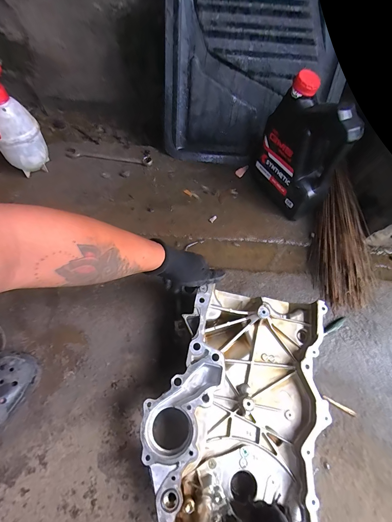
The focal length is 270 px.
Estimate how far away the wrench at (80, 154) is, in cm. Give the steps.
Opposite edges: (66, 150), (152, 160)
Physical size across the view ≈ 26.1 cm
Apparent size = √((152 - 66)² + (160 - 150)²) = 87 px
Depth = focal length × physical size / apparent size = 270 × 26.1 / 87 = 81.0 cm
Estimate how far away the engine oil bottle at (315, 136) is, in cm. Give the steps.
Opposite edges: (354, 105), (284, 215)
Physical size across the view ≈ 32.2 cm
Apparent size = √((354 - 284)² + (215 - 105)²) = 130 px
Depth = focal length × physical size / apparent size = 270 × 32.2 / 130 = 66.9 cm
